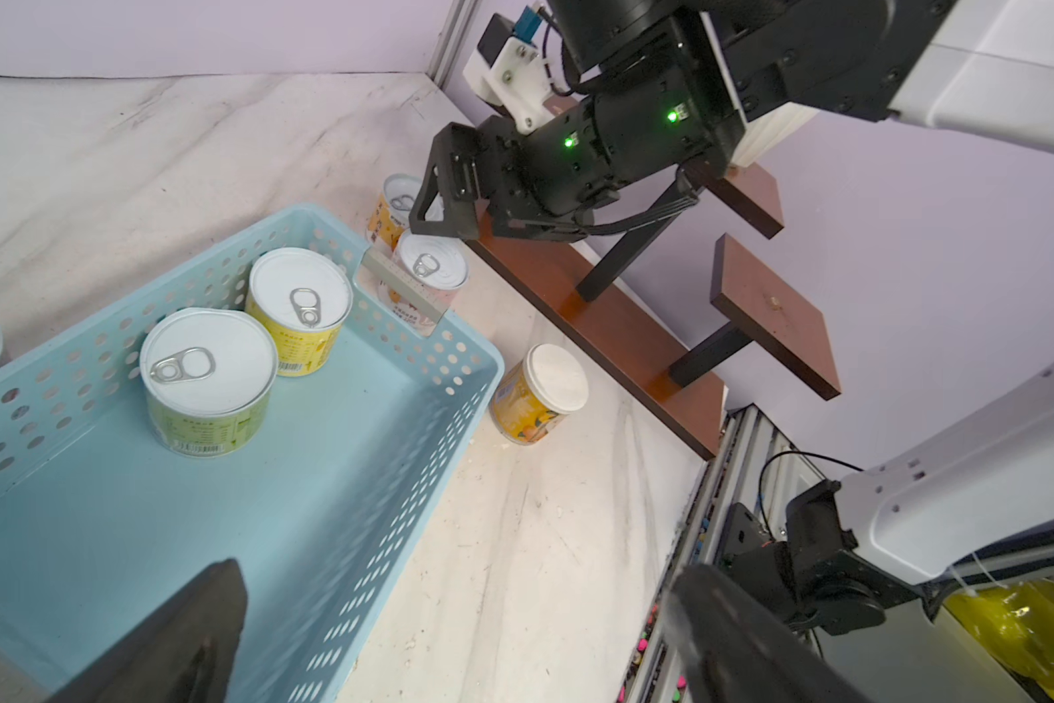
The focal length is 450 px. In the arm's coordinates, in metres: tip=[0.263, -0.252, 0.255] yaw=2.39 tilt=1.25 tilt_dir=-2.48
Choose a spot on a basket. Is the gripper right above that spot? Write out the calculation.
Basket: pixel (424, 439)
Where the gripper would land: (300, 693)
Offset right in the image ≈ 0.071 m
Offset up in the image ≈ 0.173 m
Image right, in the arm's axes = (cos(yaw), sin(yaw)) = (cos(2.39), sin(2.39)) = (-0.731, 0.683)
Image up, in the arm's axes = (-sin(yaw), cos(yaw)) = (-0.683, -0.731)
Move = offset right · image right + offset up · image up = 0.071 · (-0.731, 0.683) + 0.173 · (-0.683, -0.731) = (-0.170, -0.078) m
New position = tip + move = (0.263, -0.252) + (-0.170, -0.078) = (0.093, -0.330) m
Distance to move = √((-0.170)² + (-0.078)²) = 0.187 m
Lined up (within 0.02 m)? 0.187 ≥ 0.02, so no
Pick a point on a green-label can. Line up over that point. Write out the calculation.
Green-label can: pixel (208, 363)
Where the gripper would land: (300, 693)
Offset right in the image ≈ -0.095 m
Offset up in the image ≈ 0.149 m
Image right, in the arm's axes = (cos(yaw), sin(yaw)) = (cos(2.39), sin(2.39)) = (-0.731, 0.683)
Image up, in the arm's axes = (-sin(yaw), cos(yaw)) = (-0.683, -0.731)
Move = offset right · image right + offset up · image up = -0.095 · (-0.731, 0.683) + 0.149 · (-0.683, -0.731) = (-0.032, -0.174) m
New position = tip + move = (0.263, -0.252) + (-0.032, -0.174) = (0.231, -0.426) m
Distance to move = √((-0.032)² + (-0.174)²) = 0.177 m
Already lined up (within 0.02 m)? 0.177 ≥ 0.02, so no
